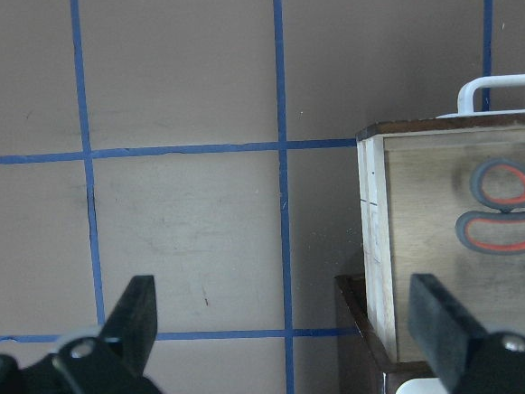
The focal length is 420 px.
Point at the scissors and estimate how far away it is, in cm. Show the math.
Pixel: (466, 224)
Edge pixels: (494, 159), (494, 253)
Size in the image = 253 - 159 = 94 px
Actual size ≈ 8.7 cm
Distance = focal length × actual size / size in the image = 420 × 8.7 / 94 = 38.9 cm
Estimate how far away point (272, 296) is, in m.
0.523
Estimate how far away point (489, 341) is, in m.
0.099
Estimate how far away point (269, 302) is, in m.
0.524
